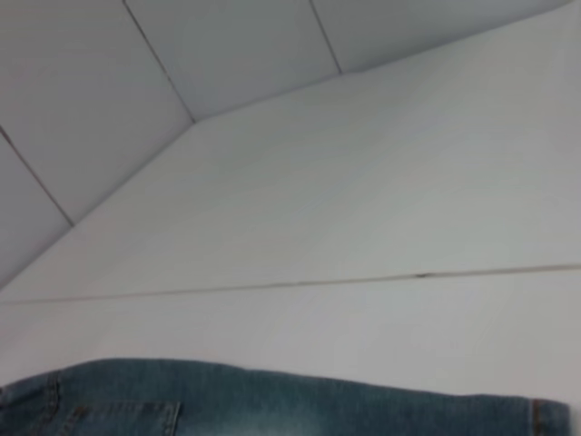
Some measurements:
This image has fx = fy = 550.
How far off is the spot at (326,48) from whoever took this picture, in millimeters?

About 927 mm

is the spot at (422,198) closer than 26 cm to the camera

No

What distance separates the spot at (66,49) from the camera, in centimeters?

About 91.6 cm

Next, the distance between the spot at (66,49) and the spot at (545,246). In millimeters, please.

About 820 mm

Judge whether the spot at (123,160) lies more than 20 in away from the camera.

Yes

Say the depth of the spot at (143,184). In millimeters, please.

About 979 mm

